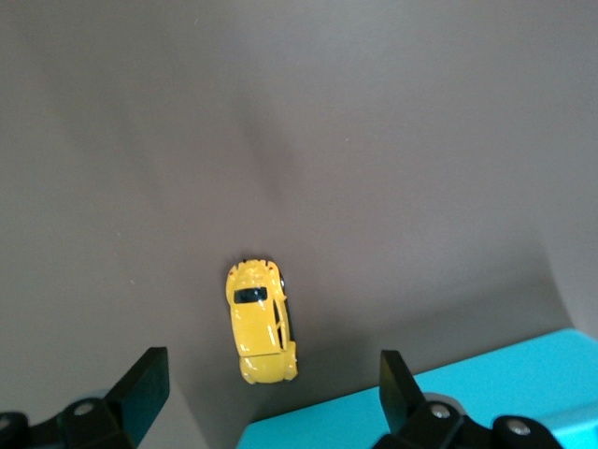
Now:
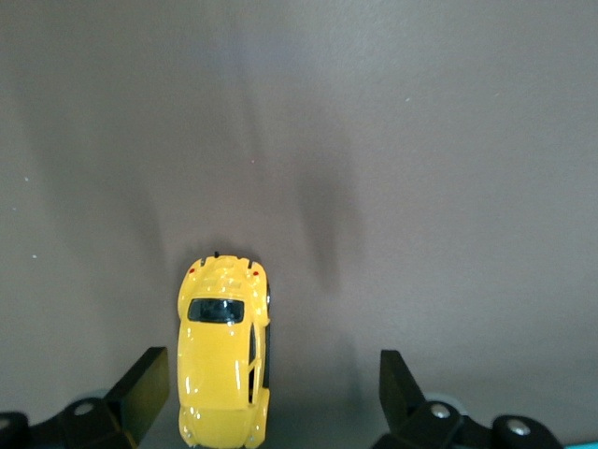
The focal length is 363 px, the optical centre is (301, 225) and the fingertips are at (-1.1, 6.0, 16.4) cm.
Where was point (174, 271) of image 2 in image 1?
[220, 275]
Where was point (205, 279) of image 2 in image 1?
[240, 277]
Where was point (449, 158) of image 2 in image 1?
[382, 172]
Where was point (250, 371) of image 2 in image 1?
[278, 329]
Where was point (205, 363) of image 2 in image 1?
[249, 330]
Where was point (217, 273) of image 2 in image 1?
[247, 272]
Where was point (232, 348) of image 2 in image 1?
[264, 317]
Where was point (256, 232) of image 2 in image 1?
[267, 242]
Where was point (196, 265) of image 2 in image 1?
[233, 269]
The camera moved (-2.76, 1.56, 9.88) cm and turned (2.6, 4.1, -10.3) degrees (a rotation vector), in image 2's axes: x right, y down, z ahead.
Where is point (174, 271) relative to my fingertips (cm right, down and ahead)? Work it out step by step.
In image 1: (220, 275)
Lens distortion: small
With the camera's turn undone = (220, 275) rotated by (-2.6, -4.1, 10.3) degrees = (182, 275)
Disparity in x = 182 - 174 = 8 px, too small to triangulate
Depth ≈ 19.7 cm
Right of the camera = (x - centre x) × depth / focal length = (174 - 301) × 19.7 / 363 = -6.9 cm
Down from the camera = (y - centre y) × depth / focal length = (271 - 225) × 19.7 / 363 = 2.5 cm
From the fingertips = (right, down, depth) - fingertips = (-6.9, 2.5, 19.7) - (-1.1, 6.0, 16.4) = (-5.8, -3.5, 3.3) cm
Between the fingers? no
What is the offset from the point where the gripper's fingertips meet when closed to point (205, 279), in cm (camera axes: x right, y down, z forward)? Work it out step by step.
In image 1: (240, 277)
Lens distortion: small
With the camera's turn undone = (240, 277) rotated by (-2.6, -4.1, 10.3) degrees = (202, 280)
Disparity in x = 202 - 205 = -3 px, too small to triangulate
Depth ≈ 17.5 cm
Right of the camera = (x - centre x) × depth / focal length = (205 - 301) × 17.5 / 363 = -4.6 cm
Down from the camera = (y - centre y) × depth / focal length = (279 - 225) × 17.5 / 363 = 2.6 cm
From the fingertips = (right, down, depth) - fingertips = (-4.6, 2.6, 17.5) - (-1.1, 6.0, 16.4) = (-3.5, -3.4, 1.1) cm
Between the fingers? no
